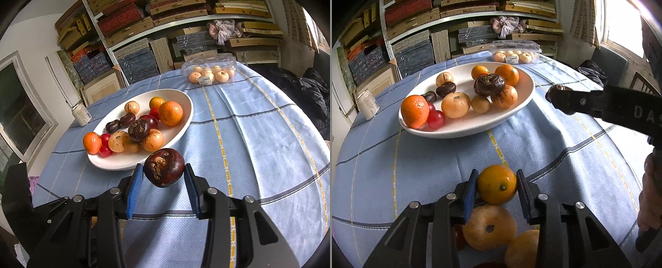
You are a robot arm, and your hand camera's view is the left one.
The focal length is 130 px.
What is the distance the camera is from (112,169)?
183 millimetres

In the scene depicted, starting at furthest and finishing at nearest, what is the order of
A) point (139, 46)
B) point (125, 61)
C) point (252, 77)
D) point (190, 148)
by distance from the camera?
1. point (125, 61)
2. point (139, 46)
3. point (252, 77)
4. point (190, 148)

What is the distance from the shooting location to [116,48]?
108.8cm

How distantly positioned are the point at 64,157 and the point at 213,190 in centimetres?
47.9

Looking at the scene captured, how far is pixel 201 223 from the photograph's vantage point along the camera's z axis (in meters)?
0.121

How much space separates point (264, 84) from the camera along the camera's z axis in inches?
9.89

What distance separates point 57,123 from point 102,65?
866mm

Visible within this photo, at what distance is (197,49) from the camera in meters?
1.000

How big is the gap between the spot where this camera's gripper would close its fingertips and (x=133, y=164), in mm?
65

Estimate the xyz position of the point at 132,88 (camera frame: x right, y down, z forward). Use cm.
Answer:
(-14.2, -22.3, 55.5)

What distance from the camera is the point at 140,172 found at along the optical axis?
0.111 metres

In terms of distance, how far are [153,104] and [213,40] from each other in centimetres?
116.8

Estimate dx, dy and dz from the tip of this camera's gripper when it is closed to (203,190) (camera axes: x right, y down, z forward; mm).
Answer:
(26, 1, -50)

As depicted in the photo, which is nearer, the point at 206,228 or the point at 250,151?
the point at 206,228

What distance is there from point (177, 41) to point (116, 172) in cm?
127.2

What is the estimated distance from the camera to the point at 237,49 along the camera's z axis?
854 millimetres

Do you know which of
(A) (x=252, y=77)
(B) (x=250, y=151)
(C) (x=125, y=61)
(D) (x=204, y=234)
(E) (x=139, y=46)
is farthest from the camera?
(C) (x=125, y=61)

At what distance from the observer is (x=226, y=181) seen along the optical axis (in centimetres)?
14.7

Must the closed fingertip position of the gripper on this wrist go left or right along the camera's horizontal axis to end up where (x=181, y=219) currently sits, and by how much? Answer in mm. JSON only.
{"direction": "right", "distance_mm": 22}

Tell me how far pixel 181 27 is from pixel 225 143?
1338mm

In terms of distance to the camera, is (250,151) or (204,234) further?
(250,151)

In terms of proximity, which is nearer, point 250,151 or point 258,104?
point 250,151

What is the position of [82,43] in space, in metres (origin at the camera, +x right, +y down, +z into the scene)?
(-1.096, -1.261, 1.111)

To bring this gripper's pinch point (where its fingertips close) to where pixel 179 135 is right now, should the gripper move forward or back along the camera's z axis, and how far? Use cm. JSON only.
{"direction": "forward", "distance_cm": 5.9}

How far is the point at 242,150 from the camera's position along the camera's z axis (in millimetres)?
169

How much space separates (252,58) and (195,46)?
0.606 metres

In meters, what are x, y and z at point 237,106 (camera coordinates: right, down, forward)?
(0.162, -0.065, 0.240)
